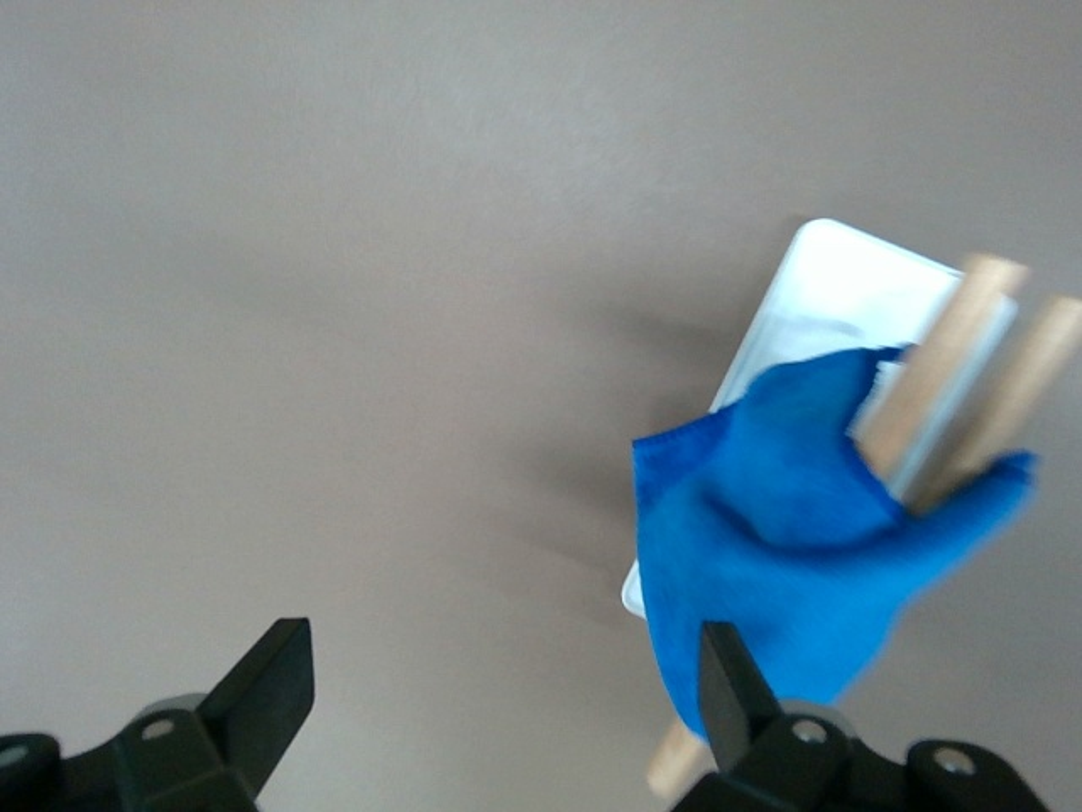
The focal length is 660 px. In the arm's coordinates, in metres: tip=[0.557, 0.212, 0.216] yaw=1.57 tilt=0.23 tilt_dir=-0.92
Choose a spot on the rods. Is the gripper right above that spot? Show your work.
Rods: at (947, 364)
Going straight down, the gripper lands at: (598, 433)
Offset right in the image: about 0.128 m
Offset up in the image: about 0.063 m
Image right, in the arm's axes = (cos(yaw), sin(yaw)) = (cos(1.57), sin(1.57)) = (0.001, 1.000)
Image up, in the arm's axes = (-sin(yaw), cos(yaw)) = (-1.000, 0.001)
Move = offset right * image right + offset up * image up = 0.128 * (0.001, 1.000) + 0.063 * (-1.000, 0.001) = (-0.063, 0.128) m
New position = tip + move = (0.557, 0.212) + (-0.063, 0.128) = (0.494, 0.340) m
Length of the move = sqrt((-0.063)^2 + 0.128^2) = 0.143 m
Lined up (within 0.02 m)? 0.143 >= 0.02, so no
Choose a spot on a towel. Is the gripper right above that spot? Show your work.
Towel: at (786, 559)
Going straight down, the gripper lands at: (598, 433)
Offset right in the image: about 0.083 m
Offset up in the image: about -0.010 m
Image right, in the arm's axes = (cos(yaw), sin(yaw)) = (cos(1.57), sin(1.57)) = (0.001, 1.000)
Image up, in the arm's axes = (-sin(yaw), cos(yaw)) = (-1.000, 0.001)
Move = offset right * image right + offset up * image up = 0.083 * (0.001, 1.000) + (-0.010) * (-1.000, 0.001) = (0.010, 0.083) m
New position = tip + move = (0.557, 0.212) + (0.010, 0.083) = (0.567, 0.295) m
Length of the move = sqrt(0.010^2 + 0.083^2) = 0.084 m
Lined up (within 0.02 m)? 0.084 >= 0.02, so no
